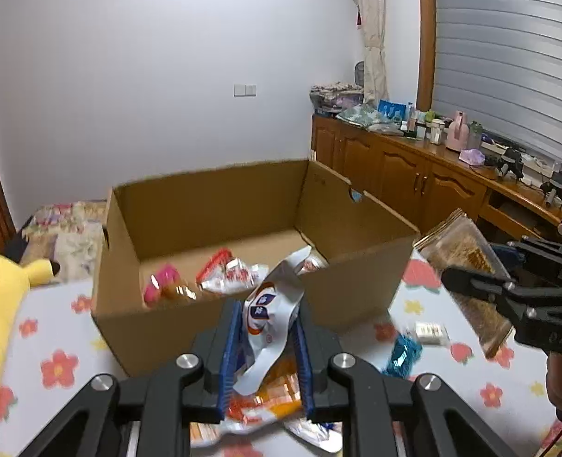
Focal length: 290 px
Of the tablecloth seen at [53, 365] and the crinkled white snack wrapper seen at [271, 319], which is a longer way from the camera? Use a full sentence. Looking at the tablecloth seen at [53, 365] and the crinkled white snack wrapper seen at [271, 319], the one further back is the tablecloth.
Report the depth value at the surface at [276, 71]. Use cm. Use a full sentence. The surface at [276, 71] lies at roughly 193.9 centimeters from the camera.
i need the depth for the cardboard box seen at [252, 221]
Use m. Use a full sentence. The distance between the lens and the cardboard box seen at [252, 221] is 0.454 meters.
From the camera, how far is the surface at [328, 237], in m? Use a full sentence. Looking through the camera, the surface at [328, 237] is about 0.420 meters away.
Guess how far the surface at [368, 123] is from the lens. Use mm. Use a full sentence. Relative to the camera, the surface at [368, 123] sits at a depth of 1735 millimeters.
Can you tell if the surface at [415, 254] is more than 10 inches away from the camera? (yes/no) yes
